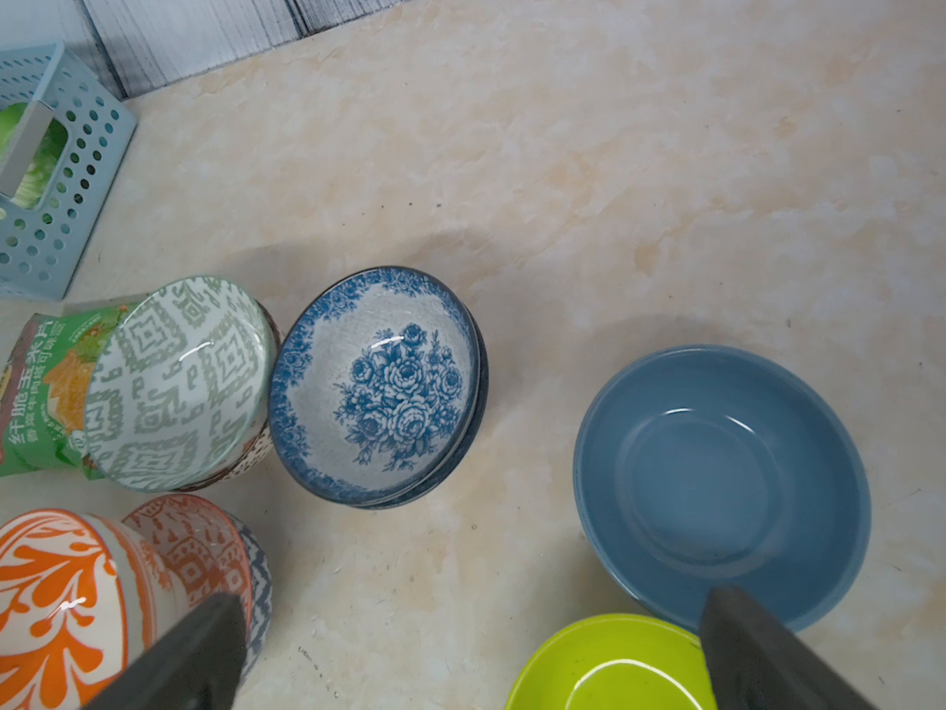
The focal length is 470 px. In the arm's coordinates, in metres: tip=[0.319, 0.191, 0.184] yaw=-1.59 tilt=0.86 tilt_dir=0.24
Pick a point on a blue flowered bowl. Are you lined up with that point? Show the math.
Blue flowered bowl: pixel (376, 370)
Where the gripper would land if lowered straight down: (563, 544)
Offset right in the image ≈ -0.100 m
Offset up in the image ≈ 0.087 m
Image right, in the arm's axes = (cos(yaw), sin(yaw)) = (cos(-1.59), sin(-1.59)) = (-0.019, -1.000)
Image up, in the arm's axes = (-sin(yaw), cos(yaw)) = (1.000, -0.019)
Move = offset right × image right + offset up × image up = -0.100 × (-0.019, -1.000) + 0.087 × (1.000, -0.019) = (0.089, 0.098) m
Goal = tip + move = (0.319, 0.191) + (0.089, 0.098) = (0.408, 0.289) m
Length of the move = √(0.089² + 0.098²) = 0.132 m
Lined up (within 0.02 m)? 0.132 ≥ 0.02, so no
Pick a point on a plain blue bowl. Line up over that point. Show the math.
Plain blue bowl: pixel (721, 486)
Where the gripper would land if lowered straight down: (563, 544)
Offset right in the image ≈ 0.080 m
Offset up in the image ≈ 0.027 m
Image right, in the arm's axes = (cos(yaw), sin(yaw)) = (cos(-1.59), sin(-1.59)) = (-0.019, -1.000)
Image up, in the arm's axes = (-sin(yaw), cos(yaw)) = (1.000, -0.019)
Move = offset right × image right + offset up × image up = 0.080 × (-0.019, -1.000) + 0.027 × (1.000, -0.019) = (0.025, -0.081) m
Goal = tip + move = (0.319, 0.191) + (0.025, -0.081) = (0.344, 0.110) m
Length of the move = √(0.025² + (-0.081)²) = 0.085 m
Lined up to begin with (within 0.02 m)? 0.085 ≥ 0.02, so no
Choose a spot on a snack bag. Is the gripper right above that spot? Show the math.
Snack bag: pixel (36, 416)
Where the gripper would land if lowered straight down: (563, 544)
Offset right in the image ≈ -0.350 m
Offset up in the image ≈ 0.069 m
Image right, in the arm's axes = (cos(yaw), sin(yaw)) = (cos(-1.59), sin(-1.59)) = (-0.019, -1.000)
Image up, in the arm's axes = (-sin(yaw), cos(yaw)) = (1.000, -0.019)
Move = offset right × image right + offset up × image up = -0.350 × (-0.019, -1.000) + 0.069 × (1.000, -0.019) = (0.076, 0.349) m
Goal = tip + move = (0.319, 0.191) + (0.076, 0.349) = (0.395, 0.540) m
Length of the move = √(0.076² + 0.349²) = 0.357 m
Lined up (within 0.02 m)? 0.357 ≥ 0.02, so no
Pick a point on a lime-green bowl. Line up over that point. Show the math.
Lime-green bowl: pixel (619, 667)
Where the gripper would land if lowered straight down: (563, 544)
Offset right in the image ≈ 0.024 m
Offset up in the image ≈ -0.047 m
Image right, in the arm's axes = (cos(yaw), sin(yaw)) = (cos(-1.59), sin(-1.59)) = (-0.019, -1.000)
Image up, in the arm's axes = (-sin(yaw), cos(yaw)) = (1.000, -0.019)
Move = offset right × image right + offset up × image up = 0.024 × (-0.019, -1.000) + (-0.047) × (1.000, -0.019) = (-0.047, -0.023) m
Goal = tip + move = (0.319, 0.191) + (-0.047, -0.023) = (0.272, 0.168) m
Length of the move = √((-0.047)² + (-0.023)²) = 0.052 m
Lined up to begin with (within 0.02 m)? 0.052 ≥ 0.02, so no
